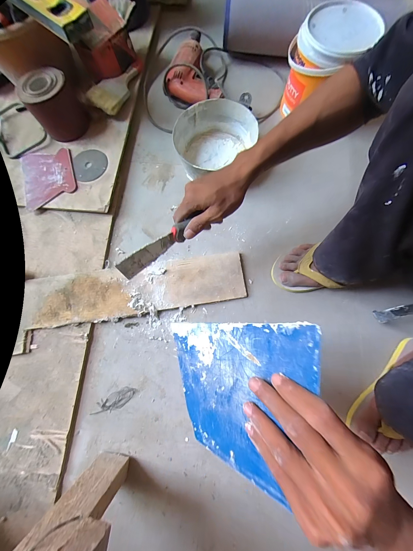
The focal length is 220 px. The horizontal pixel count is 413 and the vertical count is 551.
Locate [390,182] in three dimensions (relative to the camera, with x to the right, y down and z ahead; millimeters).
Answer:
(157, -79, 190)

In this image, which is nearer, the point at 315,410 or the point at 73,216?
the point at 315,410

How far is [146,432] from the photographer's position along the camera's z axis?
1.376 ft

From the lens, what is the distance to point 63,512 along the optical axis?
11.48 inches

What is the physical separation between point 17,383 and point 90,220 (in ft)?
1.19

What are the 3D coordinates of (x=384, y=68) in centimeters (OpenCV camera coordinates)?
(20.2, -23.5, 25.4)

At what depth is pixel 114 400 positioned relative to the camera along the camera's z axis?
0.43 m

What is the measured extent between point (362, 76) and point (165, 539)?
2.460ft

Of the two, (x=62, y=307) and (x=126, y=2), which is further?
(x=126, y=2)

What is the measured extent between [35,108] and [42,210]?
0.22 meters

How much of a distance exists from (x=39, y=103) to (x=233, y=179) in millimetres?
515

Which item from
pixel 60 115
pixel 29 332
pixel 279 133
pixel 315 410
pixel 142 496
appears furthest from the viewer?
pixel 60 115

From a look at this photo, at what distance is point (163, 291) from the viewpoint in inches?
18.56

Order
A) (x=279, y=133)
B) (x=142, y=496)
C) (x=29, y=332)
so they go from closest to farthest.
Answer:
(x=279, y=133) < (x=142, y=496) < (x=29, y=332)

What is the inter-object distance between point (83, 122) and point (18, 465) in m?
0.74

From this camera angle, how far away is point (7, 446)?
410mm

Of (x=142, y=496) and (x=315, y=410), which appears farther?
(x=142, y=496)

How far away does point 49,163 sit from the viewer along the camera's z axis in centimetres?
55.2

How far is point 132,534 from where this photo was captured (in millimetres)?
385

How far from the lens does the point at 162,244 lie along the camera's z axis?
330mm

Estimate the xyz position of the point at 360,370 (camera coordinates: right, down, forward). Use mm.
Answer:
(306, 188, 443)

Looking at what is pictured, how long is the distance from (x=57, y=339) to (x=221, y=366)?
0.39 meters

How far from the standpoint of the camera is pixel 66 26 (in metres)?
0.40
